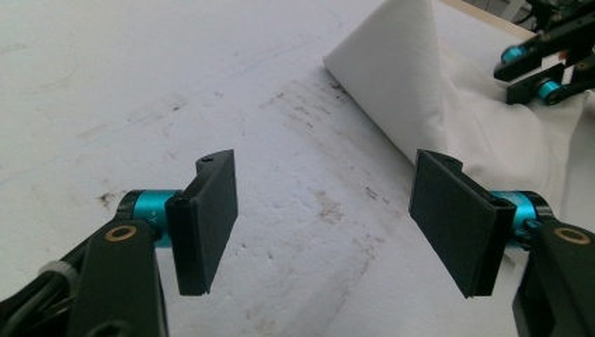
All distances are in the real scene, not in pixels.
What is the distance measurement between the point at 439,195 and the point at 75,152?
0.601 ft

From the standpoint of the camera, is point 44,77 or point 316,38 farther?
point 316,38

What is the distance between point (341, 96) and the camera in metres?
0.243

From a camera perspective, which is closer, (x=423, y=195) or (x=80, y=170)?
(x=423, y=195)

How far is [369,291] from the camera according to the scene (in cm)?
14.7

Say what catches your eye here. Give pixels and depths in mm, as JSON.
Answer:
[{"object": "cloth", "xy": [421, 84], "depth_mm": 183}]

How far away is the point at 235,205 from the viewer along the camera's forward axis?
4.48 inches

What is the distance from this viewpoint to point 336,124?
0.219 m

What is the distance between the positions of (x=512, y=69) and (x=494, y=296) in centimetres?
21.1

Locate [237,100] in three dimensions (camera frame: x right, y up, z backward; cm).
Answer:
(-4.3, 4.9, -21.9)

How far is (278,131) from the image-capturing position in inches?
8.05

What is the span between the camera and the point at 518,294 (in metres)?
0.072

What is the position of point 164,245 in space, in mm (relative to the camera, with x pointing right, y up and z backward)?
(-36, -21, -82)

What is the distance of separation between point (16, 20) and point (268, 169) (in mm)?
236

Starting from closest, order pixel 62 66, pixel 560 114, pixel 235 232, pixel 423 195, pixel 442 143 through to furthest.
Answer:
pixel 423 195
pixel 235 232
pixel 442 143
pixel 62 66
pixel 560 114

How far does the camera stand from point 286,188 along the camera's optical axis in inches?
6.94

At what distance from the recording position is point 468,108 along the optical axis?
0.766 ft

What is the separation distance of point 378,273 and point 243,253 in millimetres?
68
